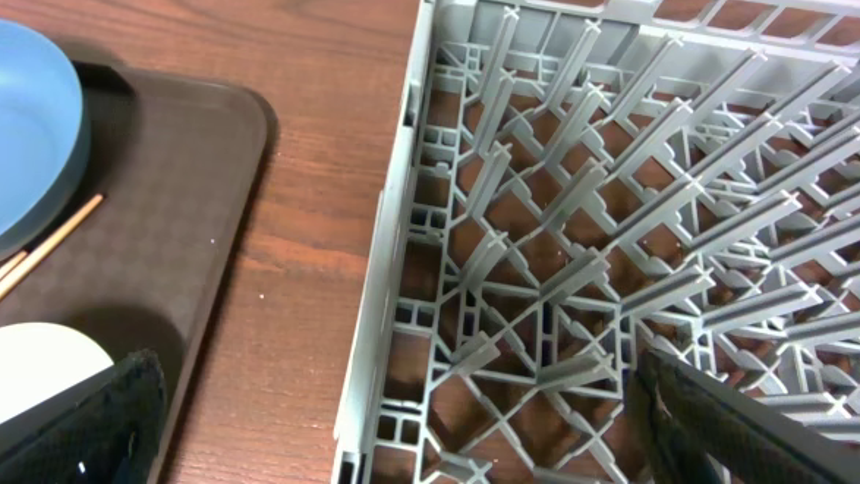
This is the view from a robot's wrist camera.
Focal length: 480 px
**Question:** If I pad the canvas so the blue dish located at [6, 131] ends up centred, which side needs no padding, left or right?
**Answer:** right

**Question:** Bucketing x into two bins where bin 0 is the right half, which does the blue dish located at [6, 131] fall in, column 0 or column 1?
**Answer:** column 1

